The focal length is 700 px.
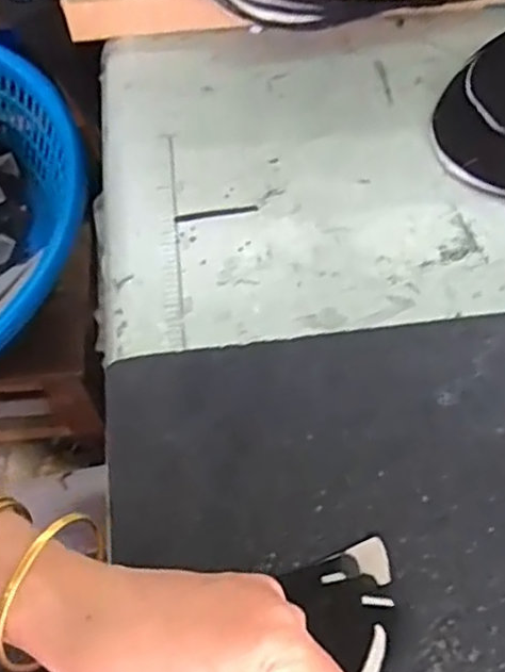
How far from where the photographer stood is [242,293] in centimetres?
46.3

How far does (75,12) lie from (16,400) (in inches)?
22.33

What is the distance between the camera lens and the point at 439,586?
33.9cm

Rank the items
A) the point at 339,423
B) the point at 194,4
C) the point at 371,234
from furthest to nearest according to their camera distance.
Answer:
the point at 194,4 > the point at 371,234 > the point at 339,423

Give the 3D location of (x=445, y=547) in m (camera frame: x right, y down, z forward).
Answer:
(0.098, 0.107, 0.348)

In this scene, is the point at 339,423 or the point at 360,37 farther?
the point at 360,37

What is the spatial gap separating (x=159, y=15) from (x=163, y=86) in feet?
0.20

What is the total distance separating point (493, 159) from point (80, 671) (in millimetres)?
438

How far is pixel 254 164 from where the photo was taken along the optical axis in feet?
1.69

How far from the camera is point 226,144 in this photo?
52.9cm

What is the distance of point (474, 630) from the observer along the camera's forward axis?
32.8 cm

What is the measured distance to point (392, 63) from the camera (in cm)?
57.2

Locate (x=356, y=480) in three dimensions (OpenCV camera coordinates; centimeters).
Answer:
(5.5, 7.6, 36.4)

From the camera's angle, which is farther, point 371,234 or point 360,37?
point 360,37

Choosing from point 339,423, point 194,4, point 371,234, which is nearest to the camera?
point 339,423

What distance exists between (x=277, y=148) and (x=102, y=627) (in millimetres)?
381

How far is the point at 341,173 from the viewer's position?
20.28 inches

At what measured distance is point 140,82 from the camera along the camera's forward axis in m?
0.56

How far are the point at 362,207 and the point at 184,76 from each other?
0.19m

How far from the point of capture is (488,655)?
0.32m

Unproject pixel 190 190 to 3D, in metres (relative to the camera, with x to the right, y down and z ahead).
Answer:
(-0.043, -0.102, 0.504)

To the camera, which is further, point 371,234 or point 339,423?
point 371,234

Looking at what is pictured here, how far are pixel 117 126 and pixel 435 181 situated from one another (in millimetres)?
240
